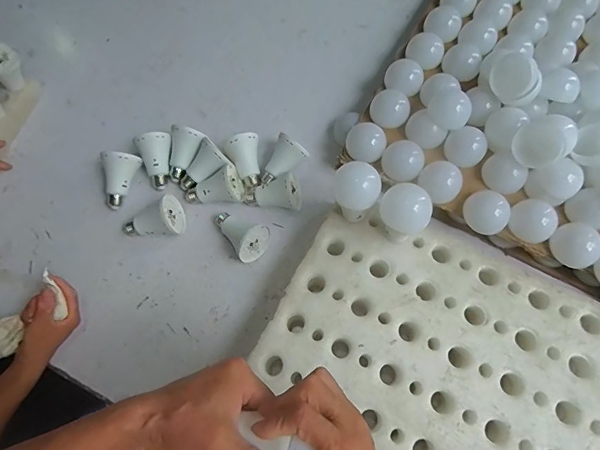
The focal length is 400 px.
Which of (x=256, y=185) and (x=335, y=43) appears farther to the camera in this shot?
(x=335, y=43)

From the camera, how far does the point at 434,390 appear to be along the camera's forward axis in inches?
19.91

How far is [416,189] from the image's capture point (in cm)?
52.2

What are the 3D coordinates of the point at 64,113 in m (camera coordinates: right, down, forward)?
(-0.439, -0.208, 0.754)

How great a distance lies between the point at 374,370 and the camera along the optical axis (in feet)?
1.687

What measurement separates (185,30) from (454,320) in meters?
0.750

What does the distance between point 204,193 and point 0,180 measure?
36.5cm

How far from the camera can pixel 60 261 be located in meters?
0.653

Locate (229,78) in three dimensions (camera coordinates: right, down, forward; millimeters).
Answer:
(-137, -284, 781)

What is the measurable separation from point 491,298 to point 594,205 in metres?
0.223

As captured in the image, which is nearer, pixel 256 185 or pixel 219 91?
pixel 256 185

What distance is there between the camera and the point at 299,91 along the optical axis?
30.52 inches

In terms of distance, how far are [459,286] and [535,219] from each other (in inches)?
6.23

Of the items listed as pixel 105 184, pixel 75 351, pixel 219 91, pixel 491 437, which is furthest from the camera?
pixel 219 91

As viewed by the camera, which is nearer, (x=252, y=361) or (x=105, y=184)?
(x=252, y=361)

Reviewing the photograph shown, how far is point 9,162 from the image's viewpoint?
2.347ft

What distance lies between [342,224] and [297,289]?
11.8 centimetres

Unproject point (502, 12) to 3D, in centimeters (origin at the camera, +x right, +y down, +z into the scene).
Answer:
(37.4, -39.2, 73.7)

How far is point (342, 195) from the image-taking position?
20.76 inches

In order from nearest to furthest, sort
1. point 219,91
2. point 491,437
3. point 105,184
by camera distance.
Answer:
point 491,437, point 105,184, point 219,91

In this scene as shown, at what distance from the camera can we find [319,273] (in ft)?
1.850

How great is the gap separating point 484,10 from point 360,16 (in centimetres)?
23.8

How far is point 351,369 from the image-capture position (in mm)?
515
